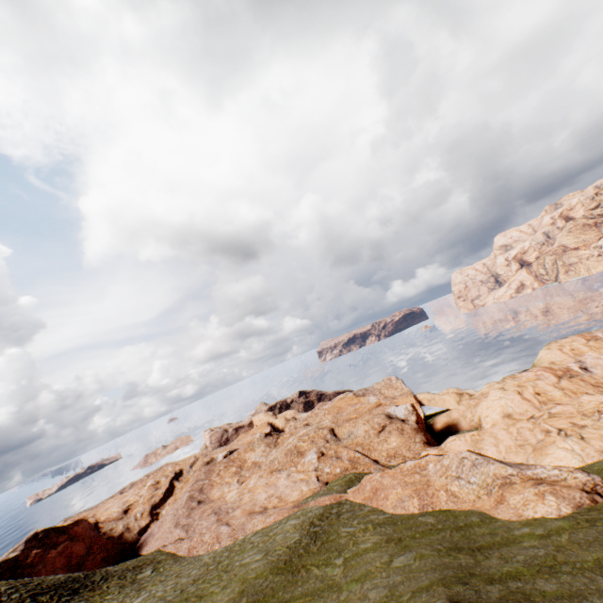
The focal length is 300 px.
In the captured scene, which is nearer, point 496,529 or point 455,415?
point 496,529

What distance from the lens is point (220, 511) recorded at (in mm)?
35406

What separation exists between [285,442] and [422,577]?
48.2 metres

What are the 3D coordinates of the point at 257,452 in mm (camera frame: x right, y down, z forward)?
(-8115, 28009, 55844)

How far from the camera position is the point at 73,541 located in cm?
3906

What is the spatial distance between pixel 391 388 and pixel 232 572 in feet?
204

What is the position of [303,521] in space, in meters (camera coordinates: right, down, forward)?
(0.19, 17.66, 24.20)

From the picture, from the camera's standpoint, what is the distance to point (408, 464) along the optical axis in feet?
83.5

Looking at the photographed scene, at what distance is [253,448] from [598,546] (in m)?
54.8

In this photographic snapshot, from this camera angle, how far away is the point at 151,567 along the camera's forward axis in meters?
29.0

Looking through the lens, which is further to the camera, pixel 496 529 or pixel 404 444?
pixel 404 444

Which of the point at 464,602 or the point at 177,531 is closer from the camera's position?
the point at 464,602

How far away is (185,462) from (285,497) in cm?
4705

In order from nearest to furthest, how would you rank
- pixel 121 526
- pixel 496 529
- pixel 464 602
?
pixel 464 602, pixel 496 529, pixel 121 526

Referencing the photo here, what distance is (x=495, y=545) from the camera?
1302 centimetres

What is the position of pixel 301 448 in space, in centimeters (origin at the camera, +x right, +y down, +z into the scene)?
(-7, 2117, 4356)

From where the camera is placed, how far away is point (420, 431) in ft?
127

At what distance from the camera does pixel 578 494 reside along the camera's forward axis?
49.6 ft

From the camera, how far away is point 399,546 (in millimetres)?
15445

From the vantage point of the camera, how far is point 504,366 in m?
77.2

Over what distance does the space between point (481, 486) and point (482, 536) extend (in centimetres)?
522

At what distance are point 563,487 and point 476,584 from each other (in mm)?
9606

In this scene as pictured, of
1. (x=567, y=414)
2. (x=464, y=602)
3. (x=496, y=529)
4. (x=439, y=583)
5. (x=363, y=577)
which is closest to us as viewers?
(x=464, y=602)
